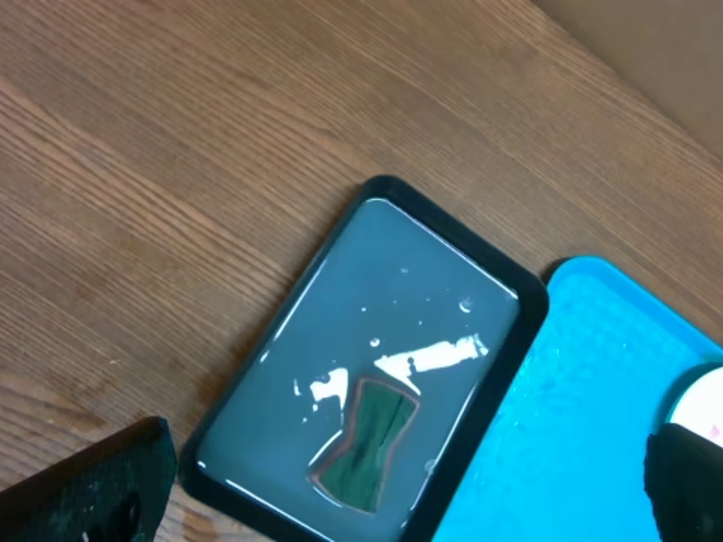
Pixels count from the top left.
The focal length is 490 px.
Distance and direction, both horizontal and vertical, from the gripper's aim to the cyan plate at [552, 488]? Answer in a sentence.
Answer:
Go 12.2 centimetres to the right and 28.6 centimetres down.
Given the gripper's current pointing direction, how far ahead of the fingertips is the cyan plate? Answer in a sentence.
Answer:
That'd be 23.0 centimetres.
